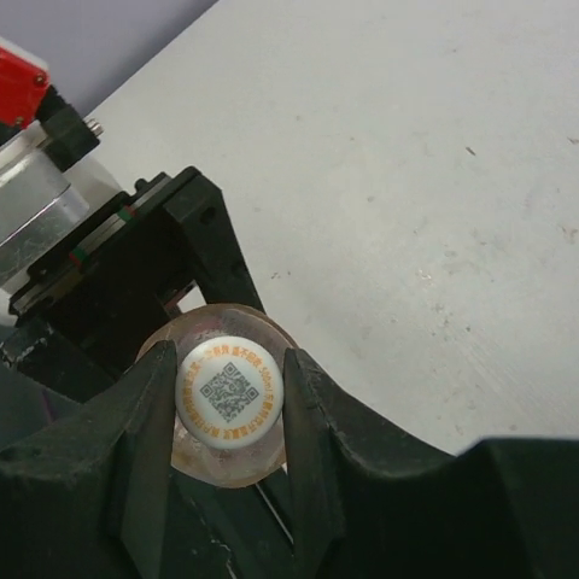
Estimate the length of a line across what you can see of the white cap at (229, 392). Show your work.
Actual span ≈ 2.9 cm
Edge pixels: (229, 335), (229, 449)
Span in pixels = 449 - 335 = 114 px
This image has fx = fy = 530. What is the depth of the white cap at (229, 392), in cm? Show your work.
Distance = focal length · actual span / span in pixels = 530 · 2.9 / 114 = 13.5 cm
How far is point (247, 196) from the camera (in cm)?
60.9
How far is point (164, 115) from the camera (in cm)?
68.0
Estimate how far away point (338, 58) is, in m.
0.61
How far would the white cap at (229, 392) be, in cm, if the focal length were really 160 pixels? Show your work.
Distance = focal length · actual span / span in pixels = 160 · 2.9 / 114 = 4.1 cm
